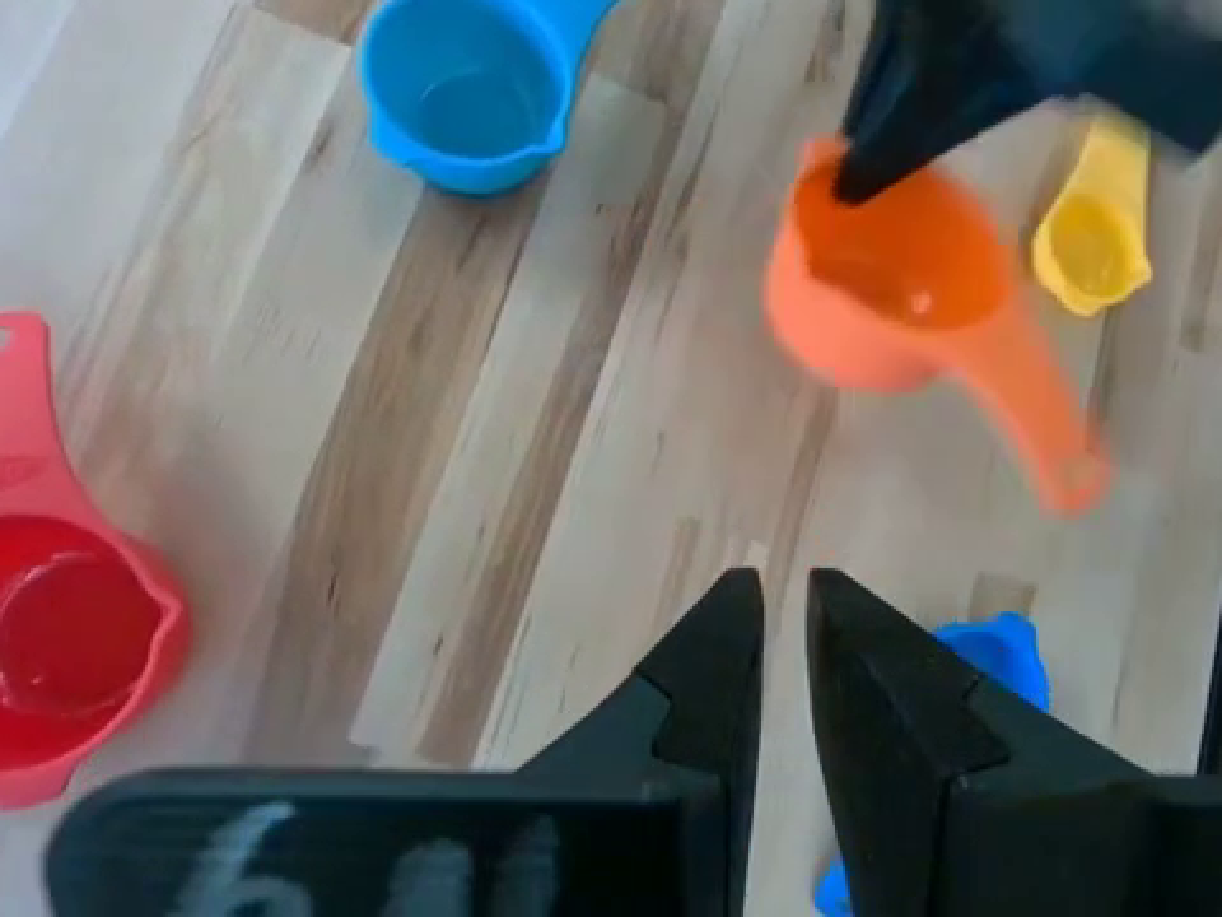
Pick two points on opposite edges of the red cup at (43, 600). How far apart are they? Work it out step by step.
Actual span ≈ 14.1 cm
Edges: (43, 324), (43, 801)
Span in the image = 801 - 324 = 477 px
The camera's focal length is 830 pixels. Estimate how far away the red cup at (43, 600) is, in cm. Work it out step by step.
Distance from the camera = focal length * actual span / span in the image = 830 * 14.1 / 477 = 24.5 cm
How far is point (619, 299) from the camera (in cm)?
34.0
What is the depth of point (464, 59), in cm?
32.2
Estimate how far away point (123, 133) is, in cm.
29.8
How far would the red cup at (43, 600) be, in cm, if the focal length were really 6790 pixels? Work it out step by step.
Distance from the camera = focal length * actual span / span in the image = 6790 * 14.1 / 477 = 200.7 cm
